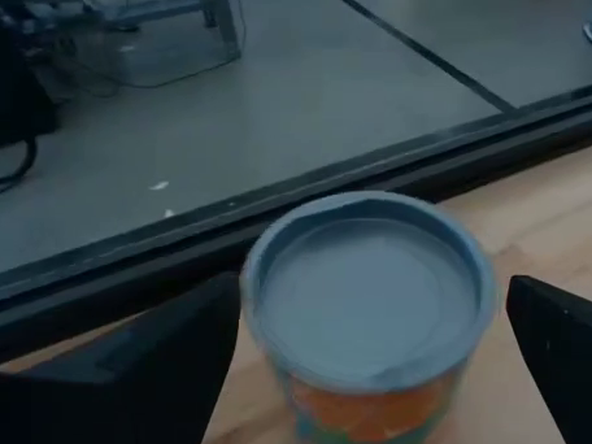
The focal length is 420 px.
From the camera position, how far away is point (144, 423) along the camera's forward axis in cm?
6.6

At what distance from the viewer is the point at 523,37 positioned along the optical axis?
2.400 meters

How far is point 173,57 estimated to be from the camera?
253.1 centimetres

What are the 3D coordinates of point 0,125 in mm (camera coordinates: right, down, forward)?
(-1249, -412, 1942)

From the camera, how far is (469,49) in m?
2.322

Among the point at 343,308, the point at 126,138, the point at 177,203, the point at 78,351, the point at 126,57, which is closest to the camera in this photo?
the point at 78,351

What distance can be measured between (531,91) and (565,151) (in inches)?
81.18

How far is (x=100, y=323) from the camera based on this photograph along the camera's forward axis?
186 mm

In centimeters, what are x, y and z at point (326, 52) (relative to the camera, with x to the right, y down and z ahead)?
(18.1, -97.7, 242.2)

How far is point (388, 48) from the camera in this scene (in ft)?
7.881

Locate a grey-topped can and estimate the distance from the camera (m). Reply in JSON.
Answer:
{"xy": [369, 310], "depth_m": 0.110}

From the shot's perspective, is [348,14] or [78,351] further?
[348,14]

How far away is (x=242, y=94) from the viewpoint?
216.5 centimetres

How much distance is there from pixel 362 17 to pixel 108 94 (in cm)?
163.9

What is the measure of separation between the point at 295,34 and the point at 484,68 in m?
1.175

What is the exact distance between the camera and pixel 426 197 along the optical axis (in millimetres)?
213

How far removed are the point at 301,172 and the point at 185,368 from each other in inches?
62.59

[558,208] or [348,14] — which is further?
[348,14]
